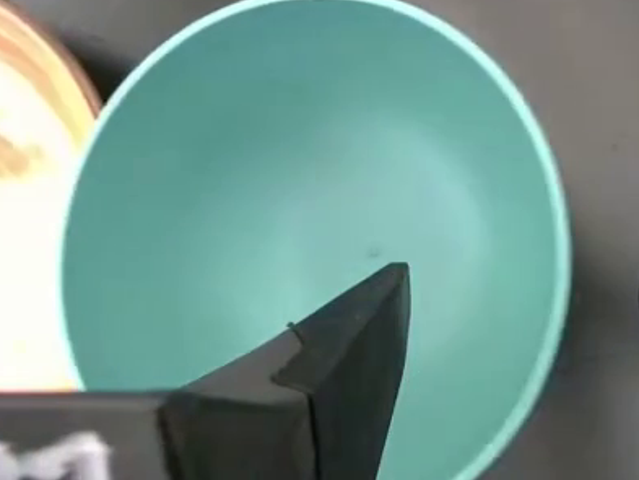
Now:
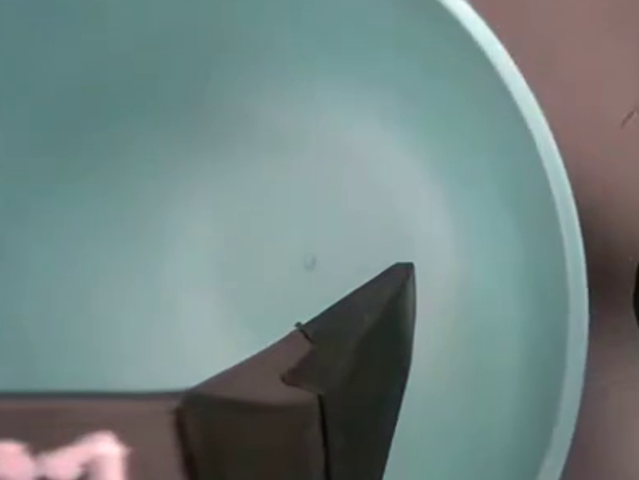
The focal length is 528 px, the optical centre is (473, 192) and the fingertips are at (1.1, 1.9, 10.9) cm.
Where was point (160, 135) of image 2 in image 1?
[275, 158]
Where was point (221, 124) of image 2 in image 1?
[319, 150]
